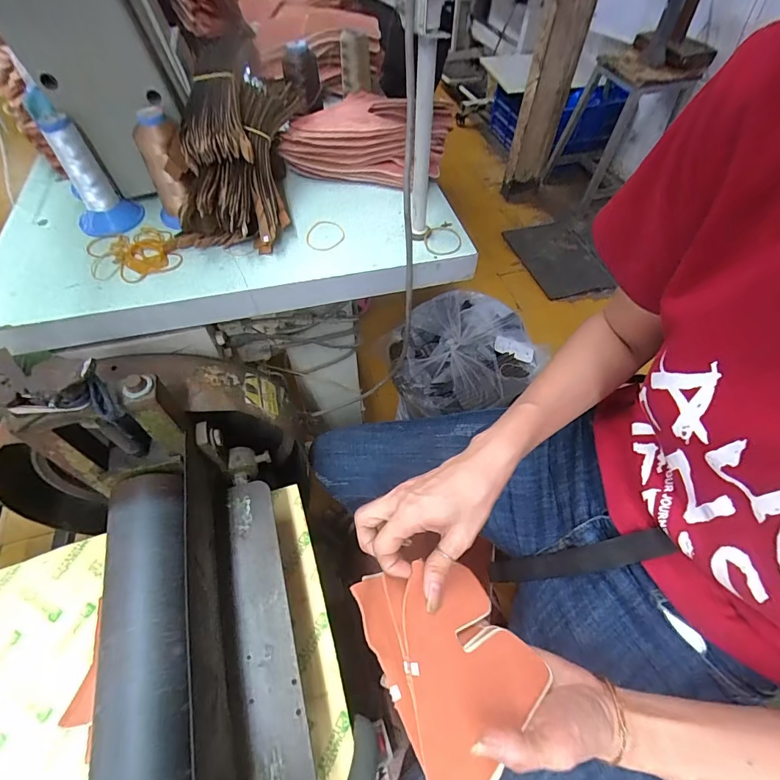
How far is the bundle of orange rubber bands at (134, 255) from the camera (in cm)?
46.4
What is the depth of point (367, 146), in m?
0.523
